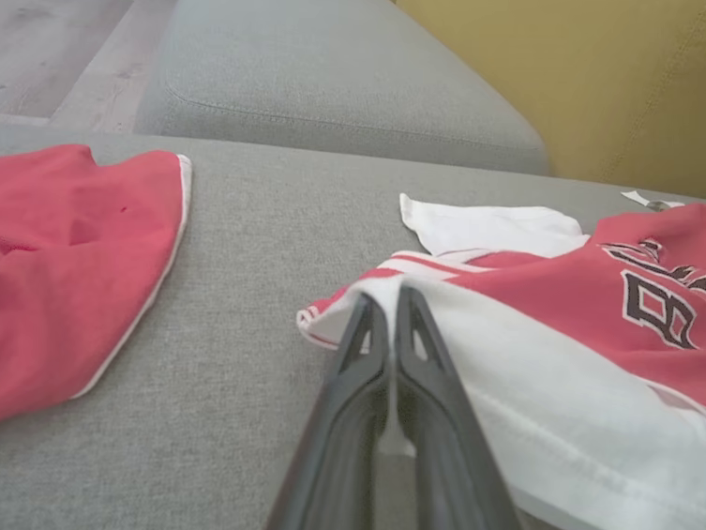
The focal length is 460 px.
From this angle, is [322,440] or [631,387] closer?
[322,440]

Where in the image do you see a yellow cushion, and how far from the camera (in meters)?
(614, 46), 0.599 meters

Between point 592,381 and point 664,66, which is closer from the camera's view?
point 592,381

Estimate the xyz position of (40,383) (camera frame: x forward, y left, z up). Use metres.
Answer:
(0.159, 0.104, -0.040)

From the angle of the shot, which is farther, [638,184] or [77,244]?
[638,184]

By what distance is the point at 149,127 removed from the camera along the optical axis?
54.8cm

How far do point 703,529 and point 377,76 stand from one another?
0.612 meters

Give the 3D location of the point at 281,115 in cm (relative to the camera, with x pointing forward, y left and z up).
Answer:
(53.4, 8.1, 17.2)

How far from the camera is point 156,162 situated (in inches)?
11.39

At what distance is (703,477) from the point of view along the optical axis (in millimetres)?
116

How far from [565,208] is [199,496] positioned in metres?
0.353

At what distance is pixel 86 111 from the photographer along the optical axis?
1.123m

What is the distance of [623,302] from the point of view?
0.203m

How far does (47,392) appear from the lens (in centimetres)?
16.1

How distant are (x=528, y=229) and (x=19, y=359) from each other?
0.954ft

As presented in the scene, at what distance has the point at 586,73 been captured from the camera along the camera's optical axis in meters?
0.646

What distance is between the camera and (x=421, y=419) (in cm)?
7.4

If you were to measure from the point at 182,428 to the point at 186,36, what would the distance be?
62.5cm
